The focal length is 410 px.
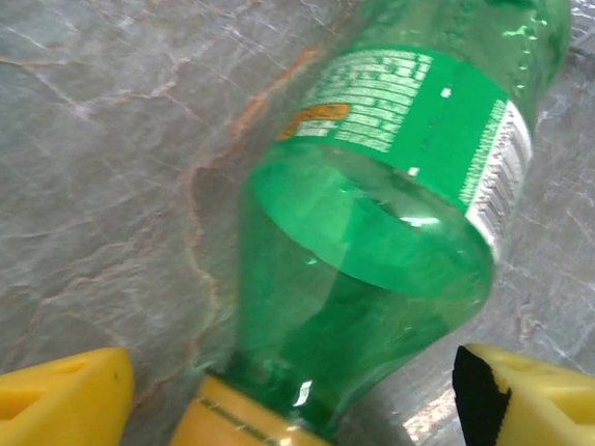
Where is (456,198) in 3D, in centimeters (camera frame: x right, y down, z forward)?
(2.9, -0.4, 7.5)

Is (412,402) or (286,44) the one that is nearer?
(412,402)

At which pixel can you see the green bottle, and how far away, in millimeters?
(373,226), 72 millimeters

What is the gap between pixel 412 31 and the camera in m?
0.090

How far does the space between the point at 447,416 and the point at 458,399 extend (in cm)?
3.3

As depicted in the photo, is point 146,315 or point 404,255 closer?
point 404,255

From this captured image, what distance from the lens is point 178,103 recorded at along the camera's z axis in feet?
0.446

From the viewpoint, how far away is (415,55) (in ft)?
0.277

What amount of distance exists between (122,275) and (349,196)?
74 mm

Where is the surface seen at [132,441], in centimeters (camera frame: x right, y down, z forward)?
(-4.2, 5.5, 10.2)

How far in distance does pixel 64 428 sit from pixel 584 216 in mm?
175

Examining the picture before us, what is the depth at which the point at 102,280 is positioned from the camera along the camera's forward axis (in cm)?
11.3

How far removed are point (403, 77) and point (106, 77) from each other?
0.102 meters

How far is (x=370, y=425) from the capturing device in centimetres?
11.5

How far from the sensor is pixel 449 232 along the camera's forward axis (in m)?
0.074

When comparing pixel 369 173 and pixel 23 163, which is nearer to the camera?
pixel 369 173

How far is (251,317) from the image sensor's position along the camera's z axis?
0.271 feet

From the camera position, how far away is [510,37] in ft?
0.307
